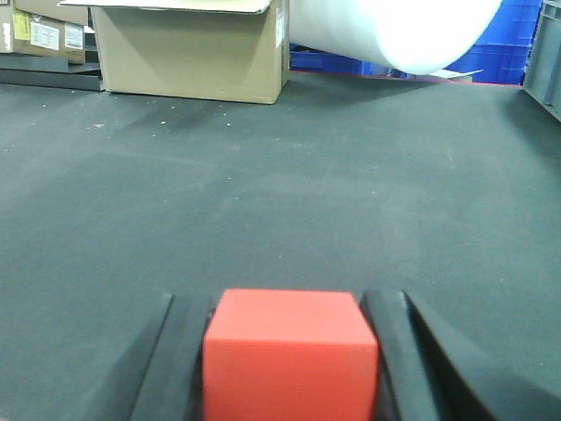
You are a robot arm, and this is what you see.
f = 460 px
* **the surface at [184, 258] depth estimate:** 57.0 centimeters
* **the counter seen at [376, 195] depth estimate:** 71.4 centimeters
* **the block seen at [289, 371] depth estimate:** 8.7 centimeters
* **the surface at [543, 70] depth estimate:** 105.3 centimeters
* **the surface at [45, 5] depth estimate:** 122.4 centimeters
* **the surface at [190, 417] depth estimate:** 7.6 centimeters
